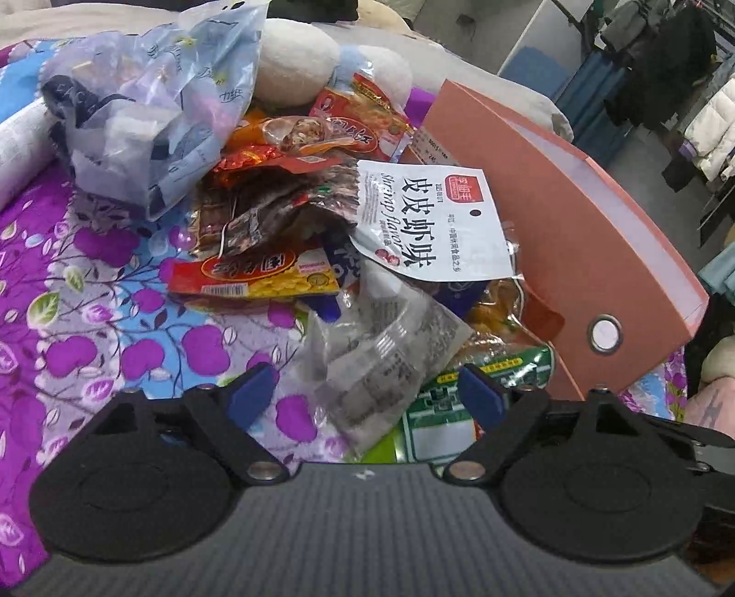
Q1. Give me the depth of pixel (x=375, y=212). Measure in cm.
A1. It's about 21.8 cm away.

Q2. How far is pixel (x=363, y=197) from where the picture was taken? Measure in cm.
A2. Maybe 21.7 cm.

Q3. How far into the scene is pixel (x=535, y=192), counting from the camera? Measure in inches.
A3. The camera is 8.7 in from pixel (x=535, y=192).

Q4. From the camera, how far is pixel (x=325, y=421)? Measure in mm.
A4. It's 150 mm away.

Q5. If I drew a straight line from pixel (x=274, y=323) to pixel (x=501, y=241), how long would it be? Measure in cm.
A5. It comes to 14.1 cm.

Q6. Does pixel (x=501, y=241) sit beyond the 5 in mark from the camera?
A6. Yes.

